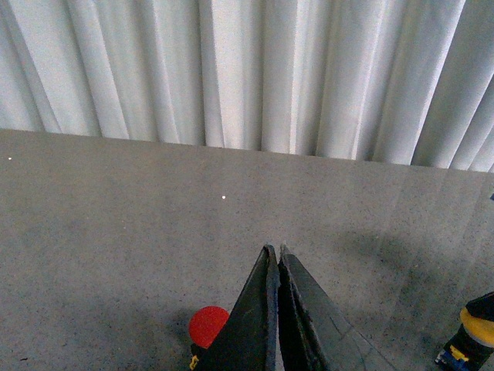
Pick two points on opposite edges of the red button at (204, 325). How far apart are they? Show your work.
True span ≈ 3.6 cm
Edge pixels: (193, 343), (218, 306)
Span in the image = √((218 − 193)² + (343 − 306)²) = 45 px
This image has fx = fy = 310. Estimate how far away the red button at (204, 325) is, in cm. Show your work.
Distance from the camera = focal length × true span / span in the image = 310 × 3.6 / 45 = 24.8 cm
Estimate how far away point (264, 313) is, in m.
0.068
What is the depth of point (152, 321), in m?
0.350
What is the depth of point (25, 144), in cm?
77.5
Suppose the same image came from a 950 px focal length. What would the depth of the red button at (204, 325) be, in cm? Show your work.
Distance from the camera = focal length × true span / span in the image = 950 × 3.6 / 45 = 76.0 cm
